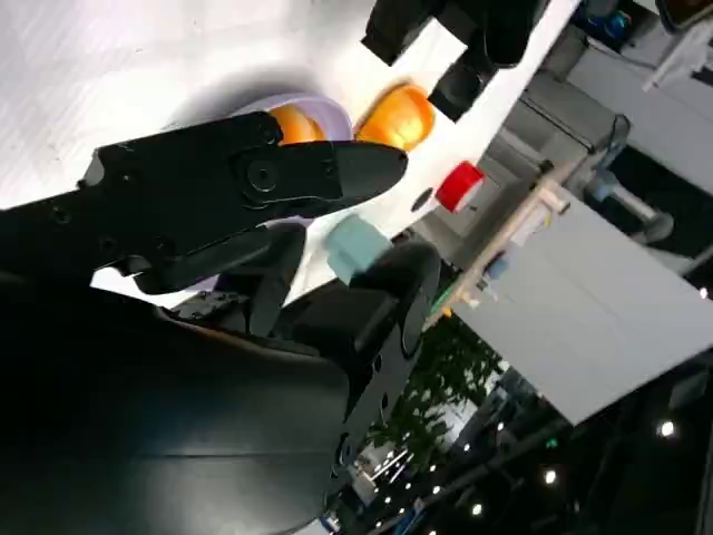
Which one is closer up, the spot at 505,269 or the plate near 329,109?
plate near 329,109
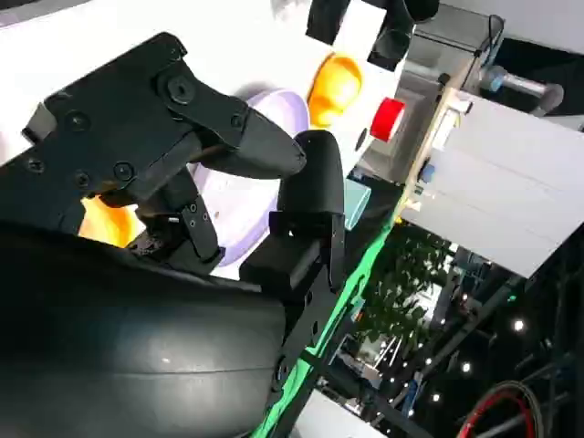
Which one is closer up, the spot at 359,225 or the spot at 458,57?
spot at 359,225
